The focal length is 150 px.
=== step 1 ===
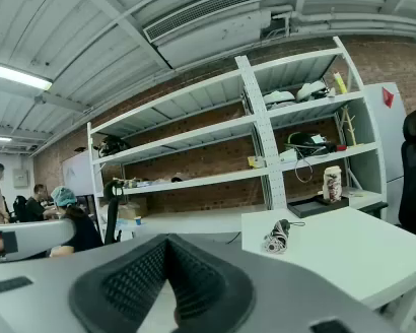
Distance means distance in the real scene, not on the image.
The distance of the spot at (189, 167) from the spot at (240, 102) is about 3.4 feet.
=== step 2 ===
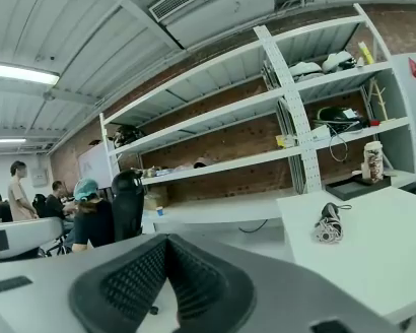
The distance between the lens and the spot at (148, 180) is 4.8 feet.
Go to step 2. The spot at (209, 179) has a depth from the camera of 6.4 feet.
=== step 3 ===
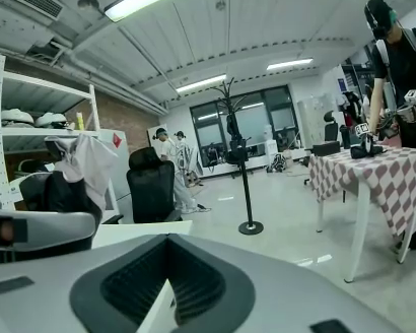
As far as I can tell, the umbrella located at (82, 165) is 0.4 feet from the camera.
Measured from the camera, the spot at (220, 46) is 8.3 feet away.
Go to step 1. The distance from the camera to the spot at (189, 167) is 6.6 feet.
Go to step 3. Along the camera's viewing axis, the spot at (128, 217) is 5.3 feet out.
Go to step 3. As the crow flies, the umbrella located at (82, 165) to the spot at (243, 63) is 13.8 feet.
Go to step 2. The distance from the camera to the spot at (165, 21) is 4.1 feet.
